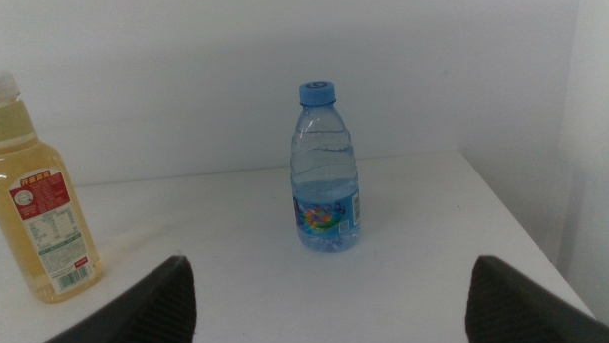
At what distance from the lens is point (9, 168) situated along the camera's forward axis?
368mm

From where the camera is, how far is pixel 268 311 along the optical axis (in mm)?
382

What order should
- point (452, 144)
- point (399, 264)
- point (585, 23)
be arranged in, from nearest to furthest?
1. point (399, 264)
2. point (585, 23)
3. point (452, 144)

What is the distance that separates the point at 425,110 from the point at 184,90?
0.331m

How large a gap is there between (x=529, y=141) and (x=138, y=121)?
55.4 cm

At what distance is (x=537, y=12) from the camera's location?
1.840ft

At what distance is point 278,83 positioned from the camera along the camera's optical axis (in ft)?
2.007

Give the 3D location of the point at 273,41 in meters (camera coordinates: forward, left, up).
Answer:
(0.585, 0.040, 0.169)

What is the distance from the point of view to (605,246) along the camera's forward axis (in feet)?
1.824

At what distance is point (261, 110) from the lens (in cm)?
63.1

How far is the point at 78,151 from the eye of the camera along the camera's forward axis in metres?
0.663

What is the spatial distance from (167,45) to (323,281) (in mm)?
372

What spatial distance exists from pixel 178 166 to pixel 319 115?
0.341 metres

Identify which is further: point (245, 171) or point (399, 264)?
point (245, 171)

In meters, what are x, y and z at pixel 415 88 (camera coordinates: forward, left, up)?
(0.610, -0.150, 0.113)

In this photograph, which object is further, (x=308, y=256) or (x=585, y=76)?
(x=585, y=76)

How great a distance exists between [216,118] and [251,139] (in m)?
0.057

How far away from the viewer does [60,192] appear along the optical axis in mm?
393

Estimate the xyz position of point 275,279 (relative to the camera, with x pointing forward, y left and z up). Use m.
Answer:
(0.421, 0.027, -0.101)

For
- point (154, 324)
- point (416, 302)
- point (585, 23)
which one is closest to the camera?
point (154, 324)

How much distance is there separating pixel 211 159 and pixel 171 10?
211mm

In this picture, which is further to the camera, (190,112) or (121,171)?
(121,171)

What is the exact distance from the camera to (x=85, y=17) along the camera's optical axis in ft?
1.875
